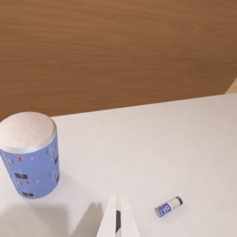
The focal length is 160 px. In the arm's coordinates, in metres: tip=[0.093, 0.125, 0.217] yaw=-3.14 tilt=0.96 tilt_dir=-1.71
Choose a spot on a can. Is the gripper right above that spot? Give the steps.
Can: at (29, 152)
Going straight down, the gripper lands at: (100, 235)
Error right in the picture ≈ -0.095 m
Error up in the picture ≈ 0.041 m
Picture right, in the arm's axes = (cos(yaw), sin(yaw)) = (cos(-3.14), sin(-3.14)) = (-1.000, -0.002)
Picture up, in the arm's axes = (-sin(yaw), cos(yaw)) = (0.002, -1.000)
Move = error right · picture right + error up · picture up = -0.095 · (-1.000, -0.002) + 0.041 · (0.002, -1.000) = (0.095, -0.041) m
New position = tip + move = (0.093, 0.125) + (0.095, -0.041) = (0.188, 0.084) m
Length of the move = √(0.095² + (-0.041)²) = 0.103 m
Lined up (within 0.02 m)? 0.103 ≥ 0.02, so no
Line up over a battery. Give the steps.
Battery: at (168, 207)
Going straight down, the gripper lands at: (100, 235)
Error right in the picture ≈ 0.107 m
Error up in the picture ≈ 0.043 m
Picture right, in the arm's axes = (cos(yaw), sin(yaw)) = (cos(-3.14), sin(-3.14)) = (-1.000, -0.002)
Picture up, in the arm's axes = (-sin(yaw), cos(yaw)) = (0.002, -1.000)
Move = error right · picture right + error up · picture up = 0.107 · (-1.000, -0.002) + 0.043 · (0.002, -1.000) = (-0.107, -0.043) m
New position = tip + move = (0.093, 0.125) + (-0.107, -0.043) = (-0.014, 0.082) m
Length of the move = √((-0.107)² + (-0.043)²) = 0.115 m
Lined up already (within 0.02 m)? 0.115 ≥ 0.02, so no
